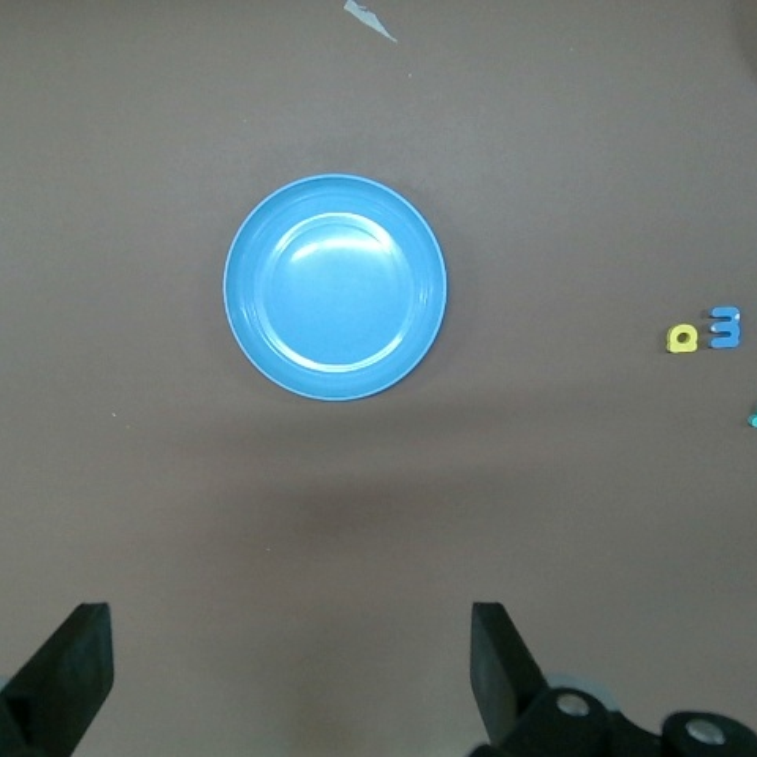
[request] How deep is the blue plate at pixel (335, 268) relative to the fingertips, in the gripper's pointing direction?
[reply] Approximately 400 mm
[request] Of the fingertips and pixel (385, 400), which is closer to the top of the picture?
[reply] Pixel (385, 400)
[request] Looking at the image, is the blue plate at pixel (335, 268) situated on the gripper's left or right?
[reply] Right
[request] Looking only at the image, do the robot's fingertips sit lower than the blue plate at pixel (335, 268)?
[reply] Yes
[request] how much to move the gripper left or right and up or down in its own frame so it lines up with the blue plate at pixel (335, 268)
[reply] Right by 13 mm and up by 133 mm
